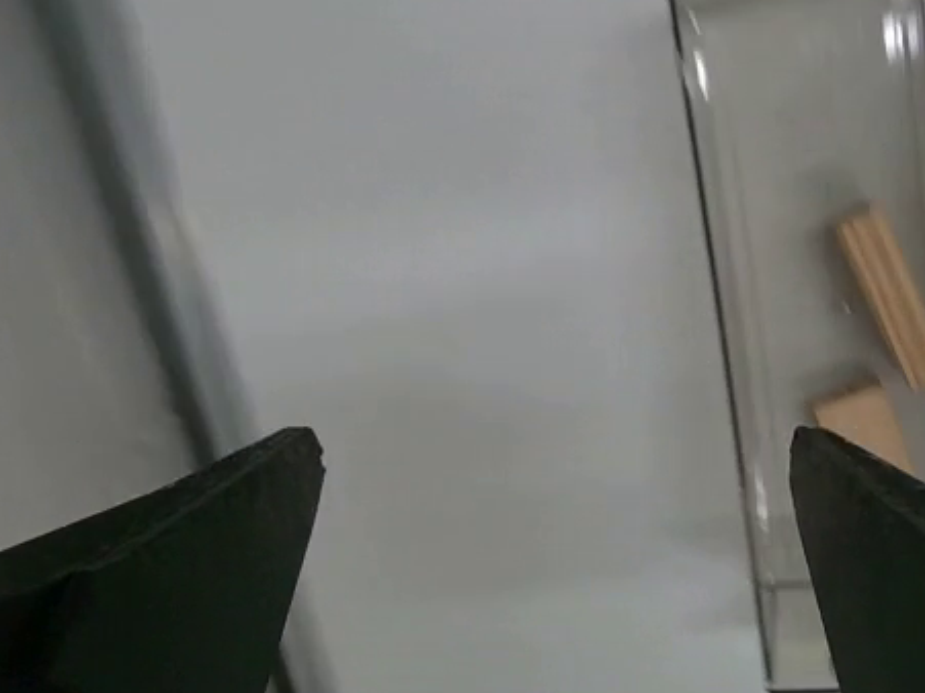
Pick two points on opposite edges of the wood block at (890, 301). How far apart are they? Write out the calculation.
Real size ≈ 1.7 cm
Edge pixels: (871, 311), (918, 289)
Size in pixels = sqrt((918 - 871)^2 + (311 - 289)^2) = 52 px
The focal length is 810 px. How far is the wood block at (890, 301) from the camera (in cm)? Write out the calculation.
Distance from the camera = focal length * real size / size in pixels = 810 * 1.7 / 52 = 26.5 cm
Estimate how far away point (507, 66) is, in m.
0.31
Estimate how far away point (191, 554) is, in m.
0.10
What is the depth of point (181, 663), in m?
0.10
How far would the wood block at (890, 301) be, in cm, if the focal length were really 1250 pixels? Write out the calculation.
Distance from the camera = focal length * real size / size in pixels = 1250 * 1.7 / 52 = 40.9 cm
